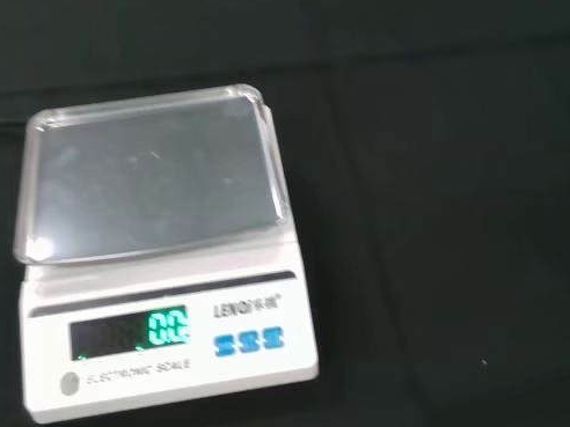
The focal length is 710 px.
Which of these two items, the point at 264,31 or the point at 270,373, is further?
the point at 264,31

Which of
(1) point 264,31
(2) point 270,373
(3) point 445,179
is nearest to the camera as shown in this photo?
(2) point 270,373

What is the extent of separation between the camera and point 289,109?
67.6cm

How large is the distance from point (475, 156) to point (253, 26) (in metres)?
0.294

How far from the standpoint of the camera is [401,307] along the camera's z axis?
52.2 cm

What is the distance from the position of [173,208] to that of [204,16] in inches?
14.14

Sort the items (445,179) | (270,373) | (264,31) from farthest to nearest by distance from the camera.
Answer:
(264,31)
(445,179)
(270,373)

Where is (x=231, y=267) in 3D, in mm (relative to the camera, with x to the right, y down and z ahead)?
(-37, 37, 481)

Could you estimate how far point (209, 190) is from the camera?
0.510m

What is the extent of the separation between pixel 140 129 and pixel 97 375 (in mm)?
197

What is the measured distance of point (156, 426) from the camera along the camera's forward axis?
0.464 metres

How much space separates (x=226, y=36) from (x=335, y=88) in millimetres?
146

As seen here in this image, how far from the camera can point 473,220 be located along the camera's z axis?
578mm

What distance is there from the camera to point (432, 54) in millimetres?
732

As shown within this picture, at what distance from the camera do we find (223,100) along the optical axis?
1.868 ft

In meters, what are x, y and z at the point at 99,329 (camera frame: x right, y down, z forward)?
(-0.120, 0.075, 0.462)

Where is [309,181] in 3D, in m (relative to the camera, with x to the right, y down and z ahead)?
(0.022, -0.028, 0.610)

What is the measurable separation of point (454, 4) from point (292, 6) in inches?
7.18

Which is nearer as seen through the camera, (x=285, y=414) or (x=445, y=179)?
(x=285, y=414)

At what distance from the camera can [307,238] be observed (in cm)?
56.7

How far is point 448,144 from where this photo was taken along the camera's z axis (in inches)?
25.17

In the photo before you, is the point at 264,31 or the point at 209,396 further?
the point at 264,31

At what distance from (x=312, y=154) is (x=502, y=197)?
16.7 centimetres
